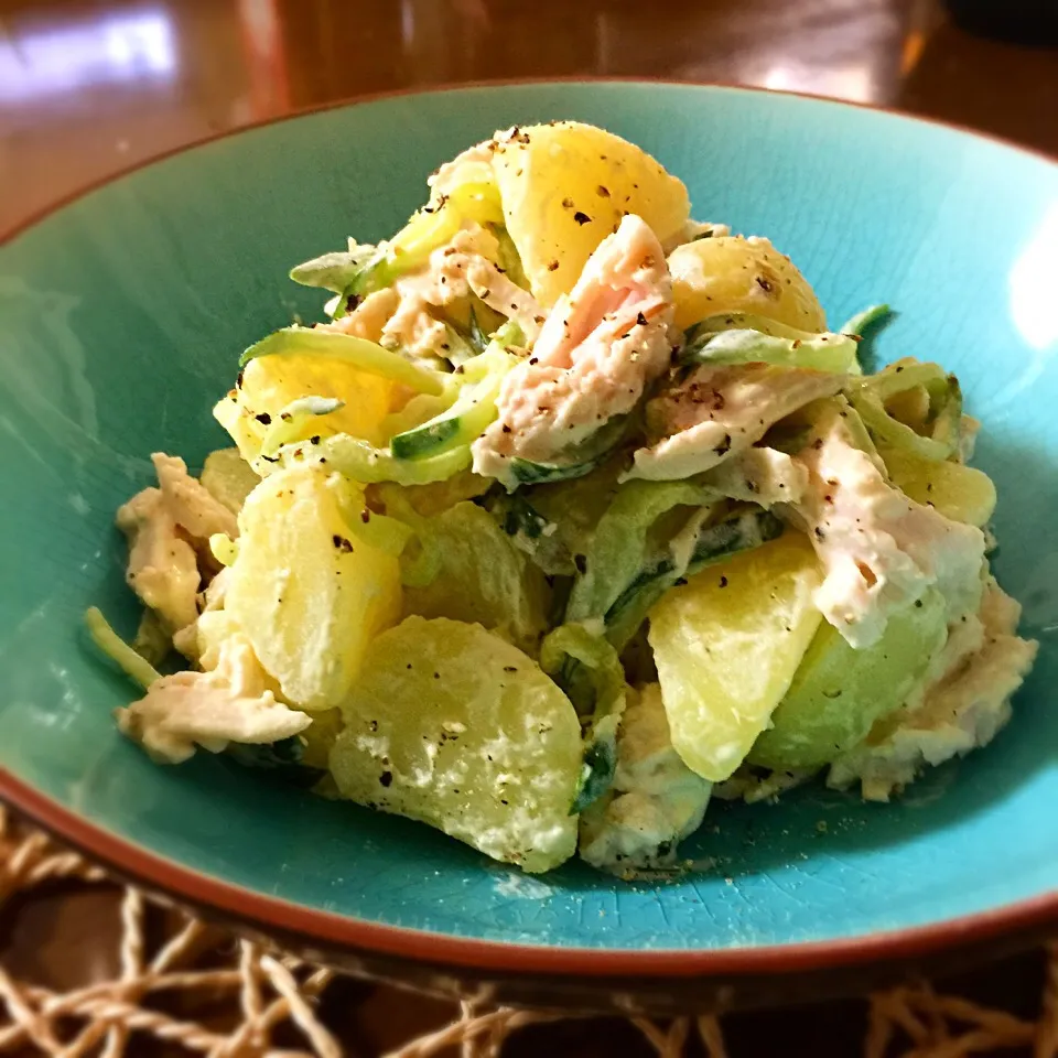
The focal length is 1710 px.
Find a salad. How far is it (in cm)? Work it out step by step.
Position in the image: (571, 531)
Edges: (121, 525), (988, 531)
Span in pixels = √((988 - 121)² + (531 - 525)²) = 867 px
Physical span ≈ 13.4 cm
Distance from the camera = focal length · physical span / span in pixels = 1710 · 13.4 / 867 = 26.4 cm
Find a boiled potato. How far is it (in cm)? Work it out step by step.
Position in the image: (464, 741)
Edges: (367, 661), (574, 833)
Span in pixels = √((574 - 367)² + (833 - 661)²) = 269 px
Physical span ≈ 4.0 cm
Distance from the camera = focal length · physical span / span in pixels = 1710 · 4.0 / 269 = 25.4 cm
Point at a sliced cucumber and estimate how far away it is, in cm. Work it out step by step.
Position in the image: (774, 351)
Edges: (686, 348), (855, 353)
Span in pixels = √((855 - 686)² + (353 - 348)²) = 169 px
Physical span ≈ 2.6 cm
Distance from the camera = focal length · physical span / span in pixels = 1710 · 2.6 / 169 = 26.3 cm
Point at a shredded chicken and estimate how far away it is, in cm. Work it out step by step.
Position in the image: (586, 354)
Edges: (498, 477), (659, 244)
Span in pixels = √((659 - 498)² + (477 - 244)²) = 283 px
Physical span ≈ 4.4 cm
Distance from the camera = focal length · physical span / span in pixels = 1710 · 4.4 / 283 = 26.6 cm
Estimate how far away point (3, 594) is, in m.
0.261
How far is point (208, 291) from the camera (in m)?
0.341
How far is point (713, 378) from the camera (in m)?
0.265
